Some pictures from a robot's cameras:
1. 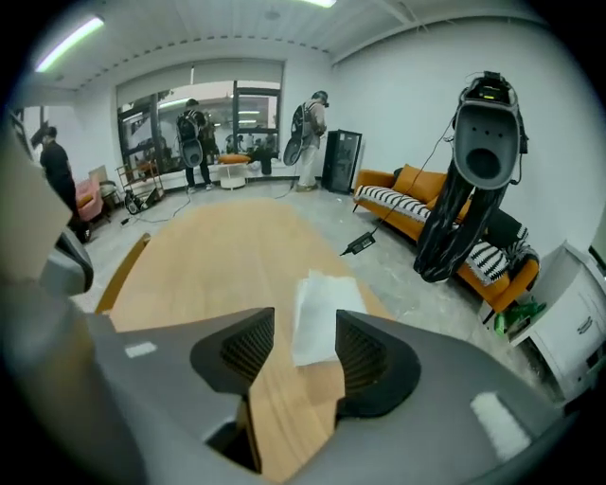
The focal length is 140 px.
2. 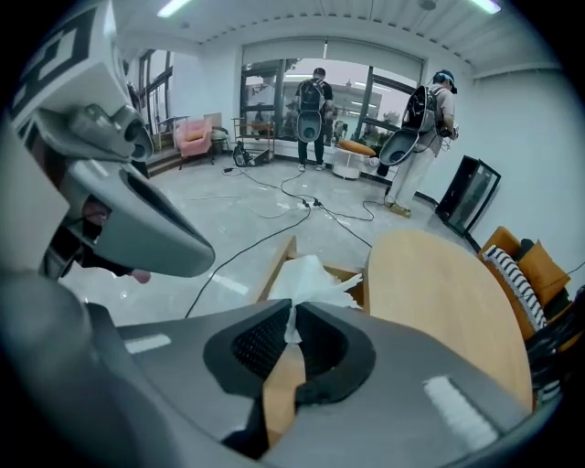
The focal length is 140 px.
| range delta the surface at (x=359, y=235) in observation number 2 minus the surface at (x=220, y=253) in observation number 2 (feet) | 0.8 |
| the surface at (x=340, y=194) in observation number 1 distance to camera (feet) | 7.5 |
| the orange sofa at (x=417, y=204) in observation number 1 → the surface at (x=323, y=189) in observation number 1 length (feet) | 5.6 |
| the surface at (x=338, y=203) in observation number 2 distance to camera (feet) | 4.3 |
